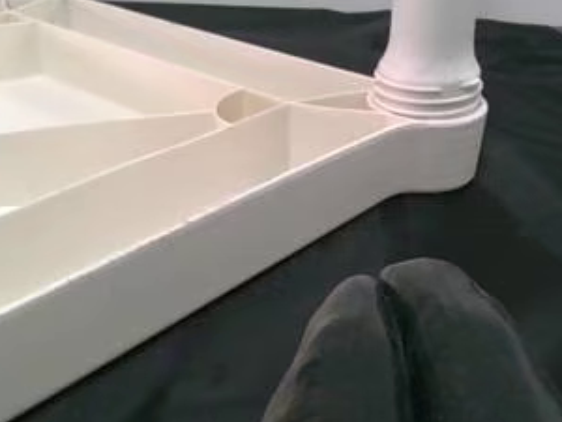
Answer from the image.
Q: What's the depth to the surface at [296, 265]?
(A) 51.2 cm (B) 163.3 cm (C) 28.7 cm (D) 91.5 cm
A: (C) 28.7 cm
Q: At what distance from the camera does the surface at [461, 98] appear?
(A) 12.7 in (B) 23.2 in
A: (A) 12.7 in
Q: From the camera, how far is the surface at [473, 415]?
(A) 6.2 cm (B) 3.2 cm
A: (A) 6.2 cm
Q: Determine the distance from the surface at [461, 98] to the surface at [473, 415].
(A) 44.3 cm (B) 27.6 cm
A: (B) 27.6 cm
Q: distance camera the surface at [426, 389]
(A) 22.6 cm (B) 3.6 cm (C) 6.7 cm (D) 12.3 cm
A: (C) 6.7 cm
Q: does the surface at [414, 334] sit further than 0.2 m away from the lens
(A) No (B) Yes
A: (A) No
